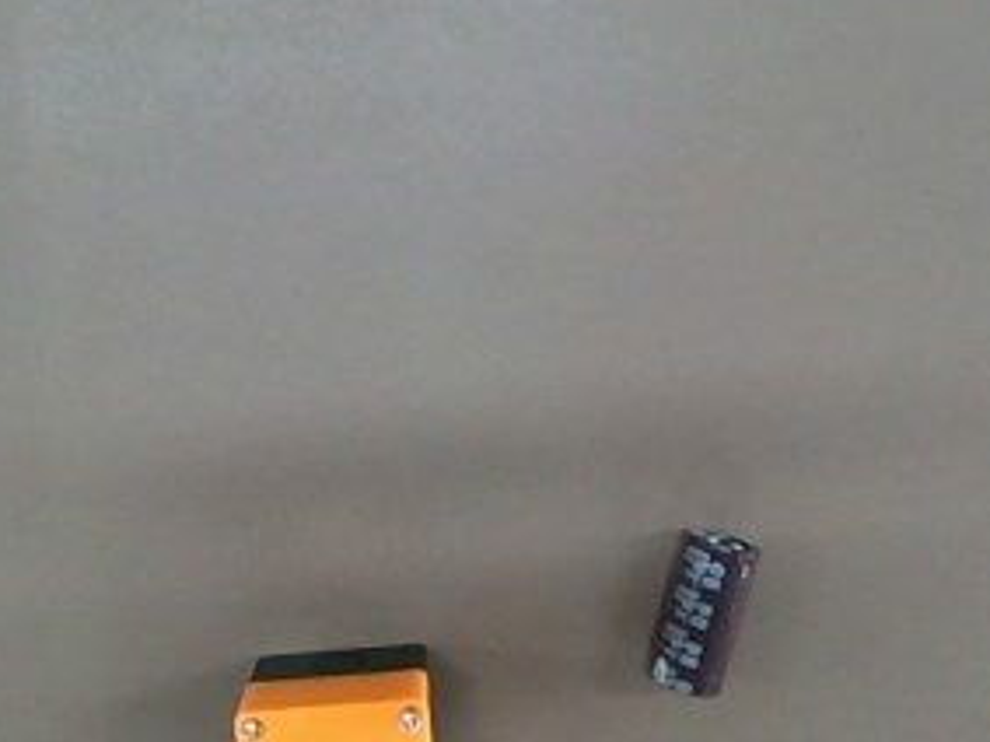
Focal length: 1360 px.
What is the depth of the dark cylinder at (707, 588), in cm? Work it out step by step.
Physical span: about 6.5 cm
Endpoints: (682, 689), (721, 533)
Span in the image = sqrt((721 - 682)^2 + (689 - 533)^2) = 161 px
Distance = focal length * physical span / span in the image = 1360 * 6.5 / 161 = 54.9 cm
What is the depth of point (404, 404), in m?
0.551
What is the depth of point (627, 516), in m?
0.557
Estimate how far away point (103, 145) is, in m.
0.537
